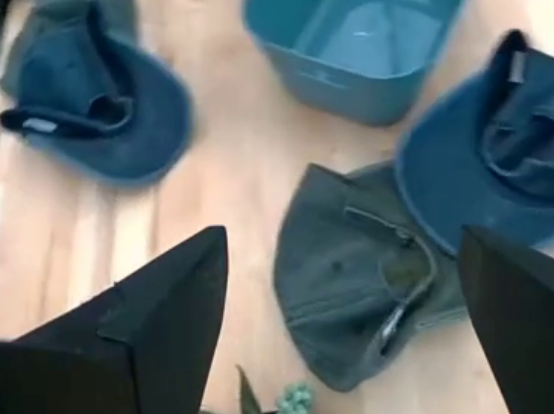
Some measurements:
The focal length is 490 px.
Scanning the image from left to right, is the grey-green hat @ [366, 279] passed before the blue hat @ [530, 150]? Yes.
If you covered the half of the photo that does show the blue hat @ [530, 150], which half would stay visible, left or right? Left.
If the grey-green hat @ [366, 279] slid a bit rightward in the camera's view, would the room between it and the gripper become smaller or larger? Larger.
